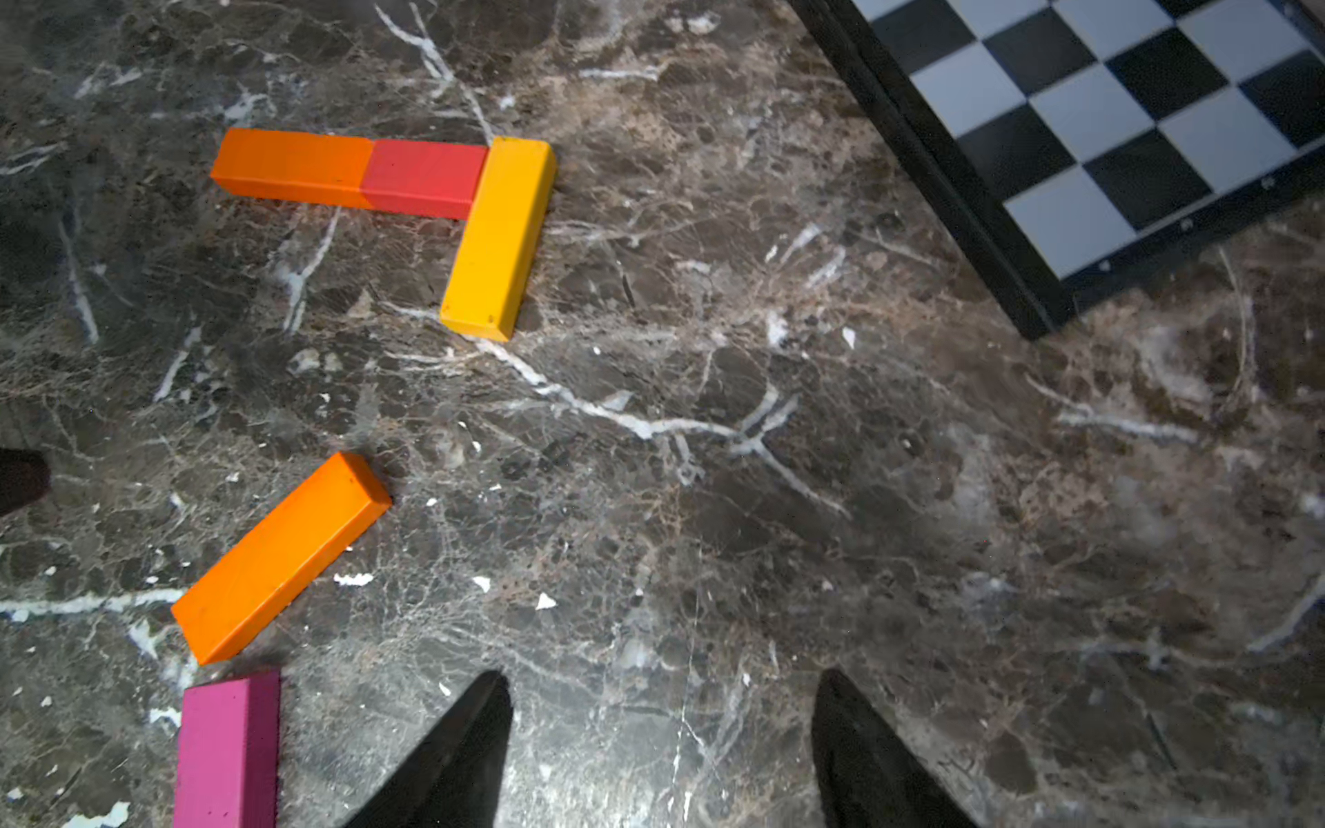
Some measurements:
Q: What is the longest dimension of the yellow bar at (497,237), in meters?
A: Estimated 0.094 meters.
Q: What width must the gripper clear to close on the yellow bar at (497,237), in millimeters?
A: 33 millimeters, roughly.
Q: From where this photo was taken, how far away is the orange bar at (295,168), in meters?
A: The camera is 0.235 meters from the orange bar at (295,168).
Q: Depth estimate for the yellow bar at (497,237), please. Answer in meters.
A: It's about 0.213 meters away.
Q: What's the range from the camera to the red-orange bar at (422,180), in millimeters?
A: Around 224 millimeters.
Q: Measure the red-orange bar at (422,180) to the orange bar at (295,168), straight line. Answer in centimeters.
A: Straight line: 7.2 centimeters.
